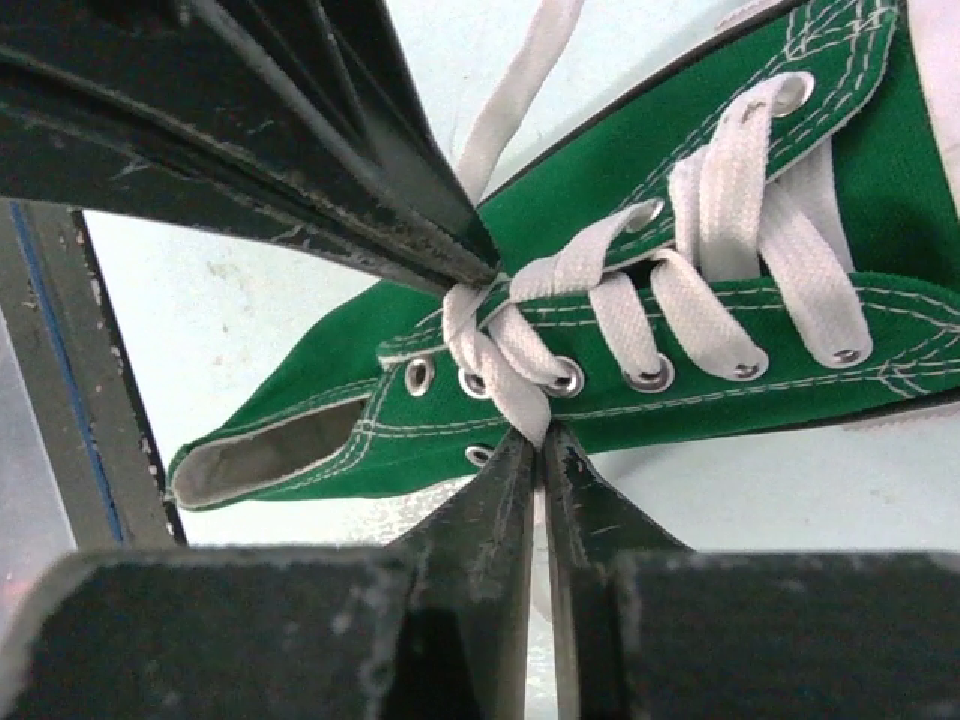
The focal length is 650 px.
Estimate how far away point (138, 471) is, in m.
0.35
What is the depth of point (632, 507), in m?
0.10
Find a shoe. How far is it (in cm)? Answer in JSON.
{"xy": [836, 236], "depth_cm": 11.2}
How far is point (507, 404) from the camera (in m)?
0.13
